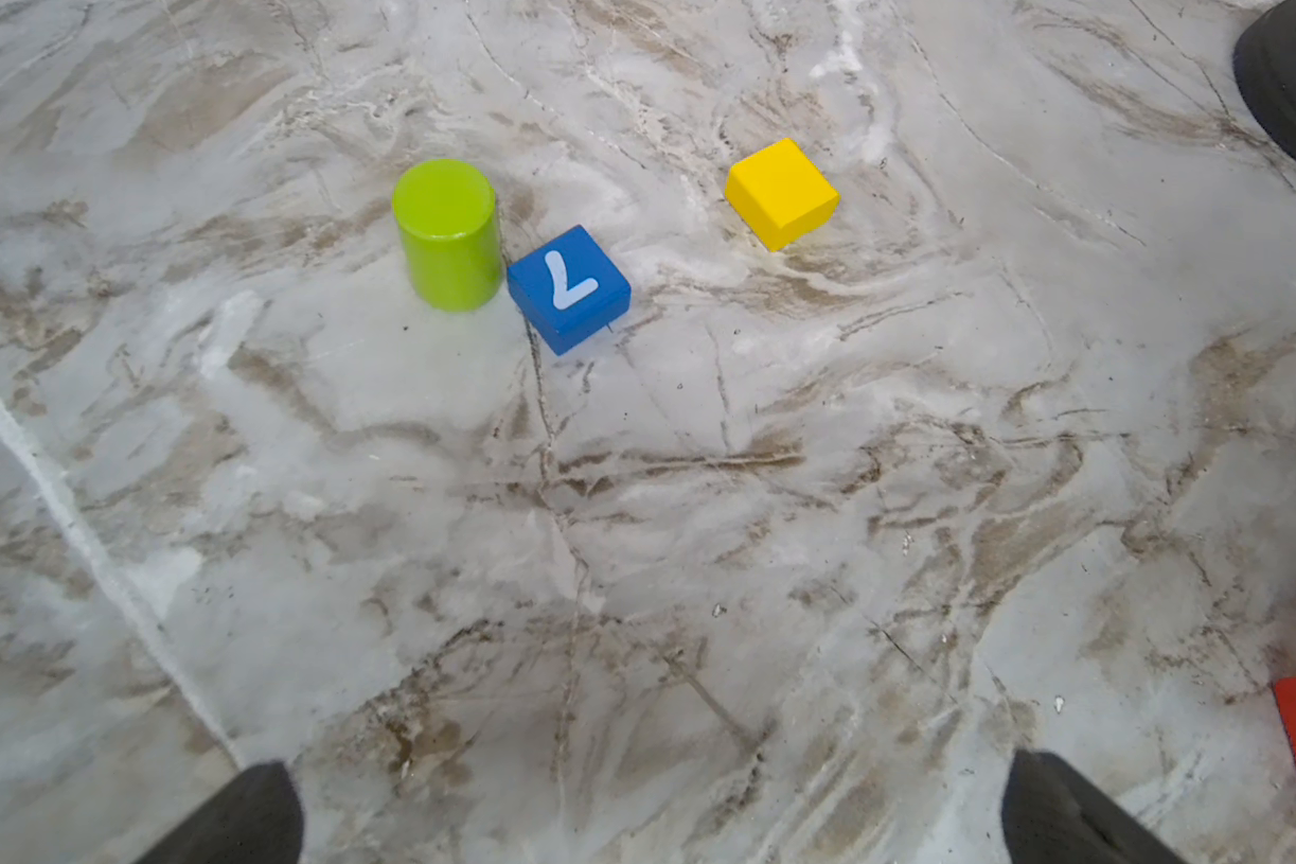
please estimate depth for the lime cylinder It's 0.211 m away.
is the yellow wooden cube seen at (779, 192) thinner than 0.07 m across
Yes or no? Yes
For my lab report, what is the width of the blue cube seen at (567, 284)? Maybe 0.033 m.
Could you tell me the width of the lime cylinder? 0.027 m or so.
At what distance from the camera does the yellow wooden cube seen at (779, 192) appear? The depth is 0.260 m.
